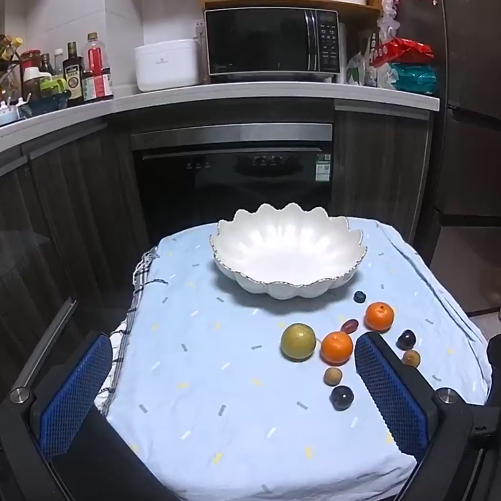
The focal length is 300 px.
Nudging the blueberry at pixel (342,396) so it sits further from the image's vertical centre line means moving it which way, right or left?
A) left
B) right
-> B
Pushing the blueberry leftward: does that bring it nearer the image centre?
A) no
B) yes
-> B
